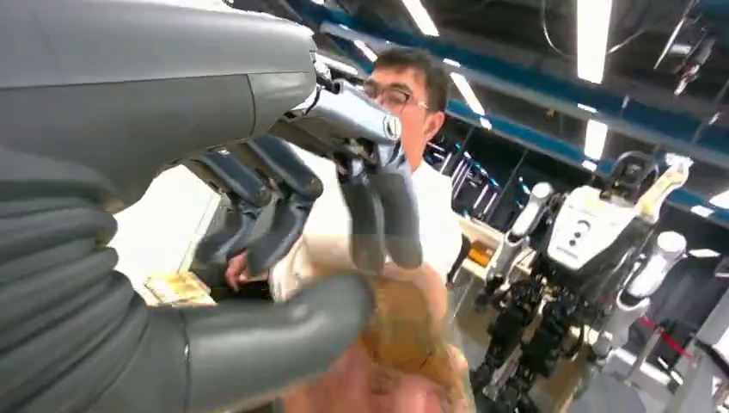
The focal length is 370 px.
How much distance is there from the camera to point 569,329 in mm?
1701

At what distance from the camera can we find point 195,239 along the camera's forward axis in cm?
60.0

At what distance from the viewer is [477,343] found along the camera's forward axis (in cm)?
287.1

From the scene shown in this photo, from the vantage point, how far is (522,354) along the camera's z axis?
184.7 cm

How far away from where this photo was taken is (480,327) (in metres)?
2.848

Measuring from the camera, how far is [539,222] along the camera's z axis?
190.6cm

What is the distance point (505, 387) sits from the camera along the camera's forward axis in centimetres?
189.3

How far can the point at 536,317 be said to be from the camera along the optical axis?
1.866 metres

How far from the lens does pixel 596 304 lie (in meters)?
1.643
